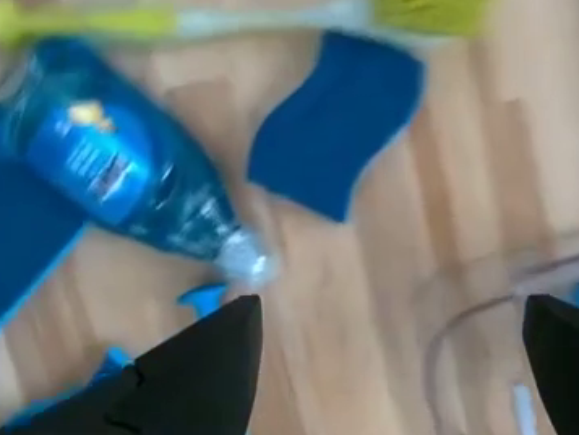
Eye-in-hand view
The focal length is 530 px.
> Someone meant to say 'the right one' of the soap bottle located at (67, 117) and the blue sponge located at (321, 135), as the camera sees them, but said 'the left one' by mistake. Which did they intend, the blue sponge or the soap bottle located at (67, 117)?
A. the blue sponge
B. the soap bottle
A
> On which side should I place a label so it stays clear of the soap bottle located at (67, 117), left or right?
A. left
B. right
B
